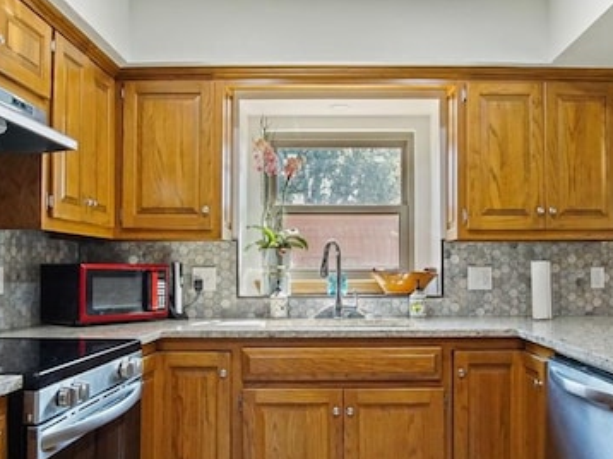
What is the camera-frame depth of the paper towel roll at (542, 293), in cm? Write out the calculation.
Edge pixels: (540, 260), (542, 320)
Actual span parallel to the image plane ≈ 28.7 cm
Span in the image = √((542 - 540)² + (320 - 260)²) = 60 px
Focal length ≈ 570 px
Depth = focal length × actual span / span in the image = 570 × 28.7 / 60 = 272.6 cm
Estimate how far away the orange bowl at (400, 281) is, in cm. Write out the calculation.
Edge pixels: (372, 275), (437, 273)
Actual span parallel to the image plane ≈ 32.6 cm
Span in the image = √((437 - 372)² + (275 - 273)²) = 65 px
Depth = focal length × actual span / span in the image = 570 × 32.6 / 65 = 285.9 cm
